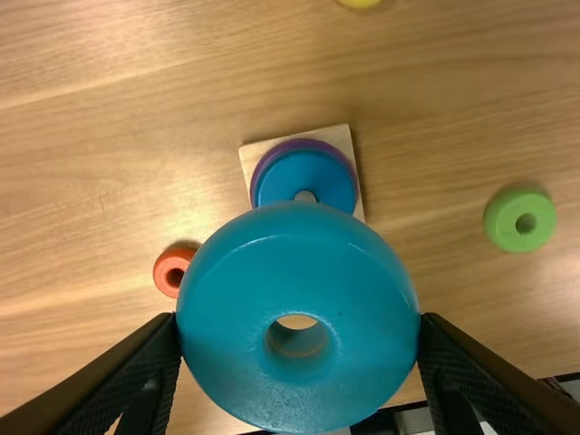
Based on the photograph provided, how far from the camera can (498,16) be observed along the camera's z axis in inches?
10.17

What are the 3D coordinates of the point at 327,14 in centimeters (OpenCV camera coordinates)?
(2.5, -14.6, 25.6)

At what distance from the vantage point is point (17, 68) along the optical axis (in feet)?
0.861

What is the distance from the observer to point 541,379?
1.129 feet

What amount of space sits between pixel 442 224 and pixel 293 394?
0.819ft

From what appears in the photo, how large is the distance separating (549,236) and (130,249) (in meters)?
0.346

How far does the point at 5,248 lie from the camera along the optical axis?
0.980 ft

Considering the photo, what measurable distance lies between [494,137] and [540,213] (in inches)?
2.76

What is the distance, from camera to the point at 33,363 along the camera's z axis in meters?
0.327

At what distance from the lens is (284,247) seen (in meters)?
0.077

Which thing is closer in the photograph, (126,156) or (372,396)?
(372,396)

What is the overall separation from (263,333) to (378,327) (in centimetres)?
2.7

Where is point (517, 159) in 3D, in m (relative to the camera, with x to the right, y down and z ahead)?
(0.183, -0.045, 0.286)

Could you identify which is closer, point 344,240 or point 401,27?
point 344,240

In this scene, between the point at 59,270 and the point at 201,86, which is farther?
the point at 59,270

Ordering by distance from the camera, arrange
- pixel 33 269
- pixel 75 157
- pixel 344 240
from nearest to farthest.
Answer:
pixel 344 240 → pixel 75 157 → pixel 33 269

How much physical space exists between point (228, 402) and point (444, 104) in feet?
0.870

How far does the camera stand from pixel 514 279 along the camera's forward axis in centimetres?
31.3

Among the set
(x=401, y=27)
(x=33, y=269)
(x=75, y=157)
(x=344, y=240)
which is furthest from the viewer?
(x=33, y=269)

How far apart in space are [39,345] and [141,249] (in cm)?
14.0

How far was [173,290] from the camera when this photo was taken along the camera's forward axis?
0.288m

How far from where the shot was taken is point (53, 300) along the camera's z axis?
31.1 centimetres

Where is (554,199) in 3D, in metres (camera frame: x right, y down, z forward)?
(0.220, -0.013, 0.295)
